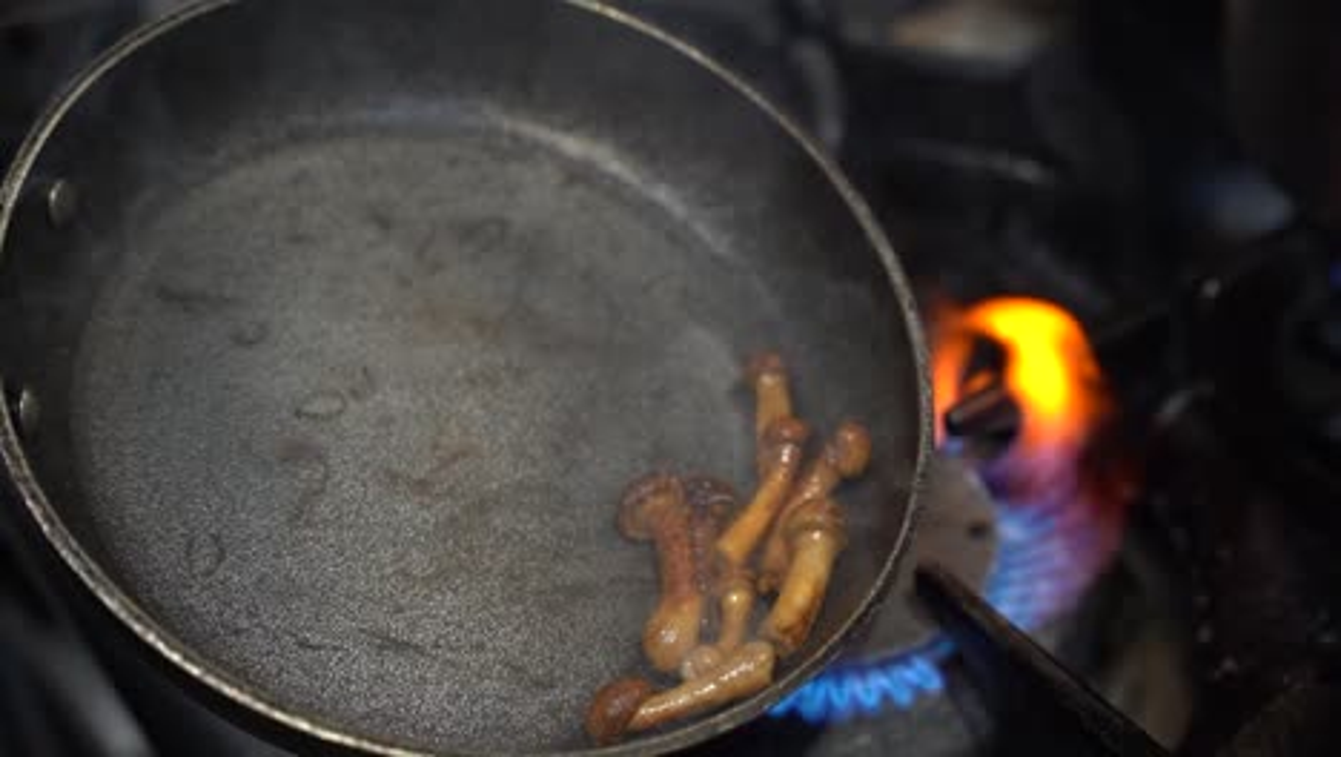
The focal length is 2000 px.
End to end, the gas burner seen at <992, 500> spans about 129 mm.
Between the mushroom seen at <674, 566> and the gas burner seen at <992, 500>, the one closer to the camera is the mushroom.
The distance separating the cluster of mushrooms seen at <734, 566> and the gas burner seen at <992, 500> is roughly 115 mm.
